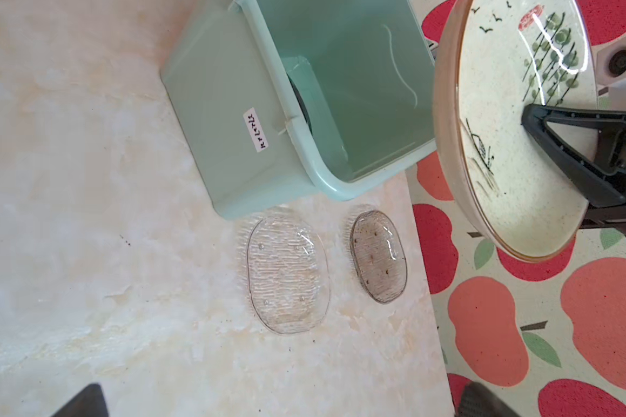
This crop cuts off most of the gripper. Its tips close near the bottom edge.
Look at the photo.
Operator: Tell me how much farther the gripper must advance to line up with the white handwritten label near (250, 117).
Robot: 281 mm
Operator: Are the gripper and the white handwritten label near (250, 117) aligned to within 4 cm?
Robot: Yes
